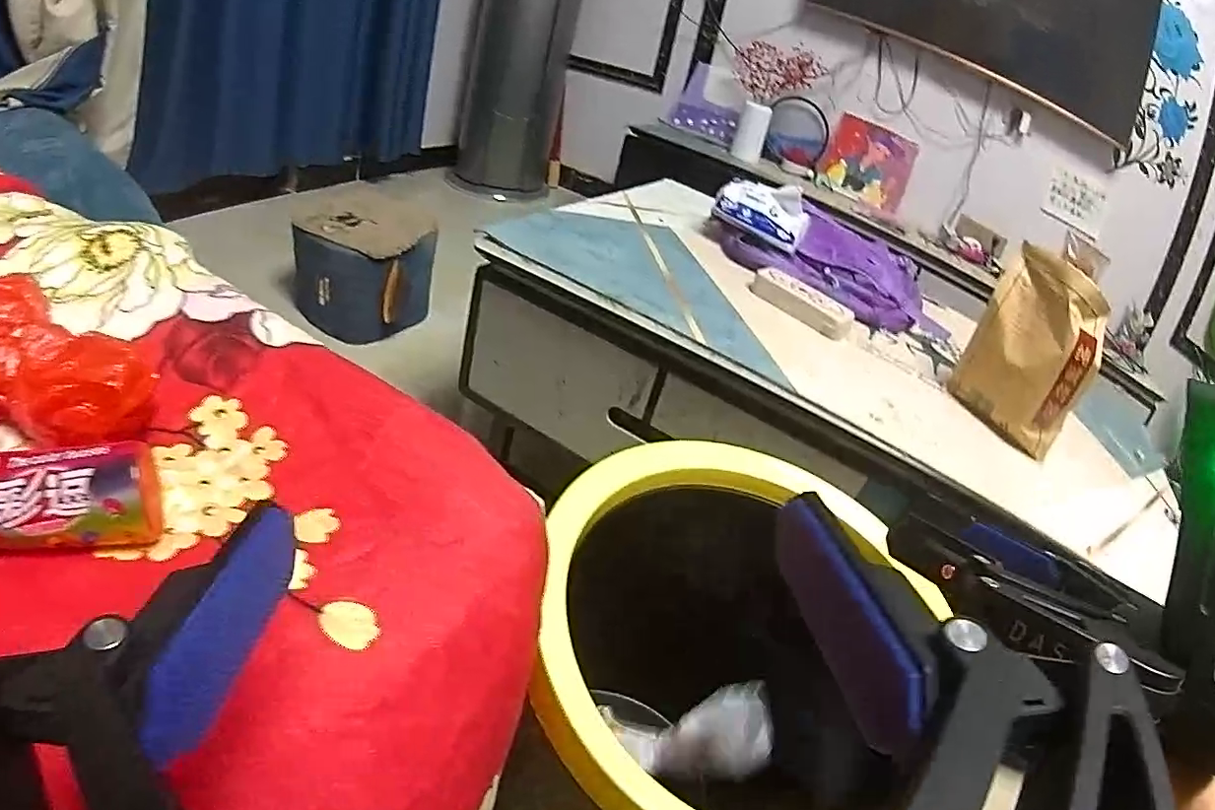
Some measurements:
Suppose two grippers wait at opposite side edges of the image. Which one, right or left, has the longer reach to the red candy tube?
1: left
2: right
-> 2: right
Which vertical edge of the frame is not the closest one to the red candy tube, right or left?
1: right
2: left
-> 1: right
